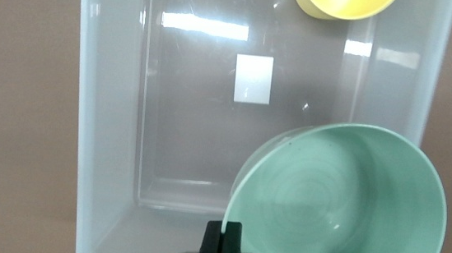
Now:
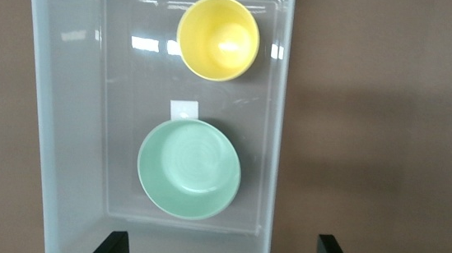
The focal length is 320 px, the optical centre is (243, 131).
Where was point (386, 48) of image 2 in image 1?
out of view
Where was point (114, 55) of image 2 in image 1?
out of view
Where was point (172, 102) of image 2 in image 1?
[239, 57]
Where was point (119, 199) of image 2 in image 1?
[156, 182]
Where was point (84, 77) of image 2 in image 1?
[127, 11]
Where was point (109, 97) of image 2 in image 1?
[153, 45]
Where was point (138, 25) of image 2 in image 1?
out of view
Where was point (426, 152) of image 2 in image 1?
out of view
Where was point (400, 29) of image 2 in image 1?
out of view
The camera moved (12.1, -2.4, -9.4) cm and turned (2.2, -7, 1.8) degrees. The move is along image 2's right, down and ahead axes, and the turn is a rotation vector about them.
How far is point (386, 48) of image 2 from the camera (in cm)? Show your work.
Same point in image 1: out of view, so can't triangulate
Estimated depth ≈ 36.3 cm
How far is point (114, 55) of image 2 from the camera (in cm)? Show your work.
Same point in image 1: out of view, so can't triangulate
Estimated depth ≈ 39.8 cm
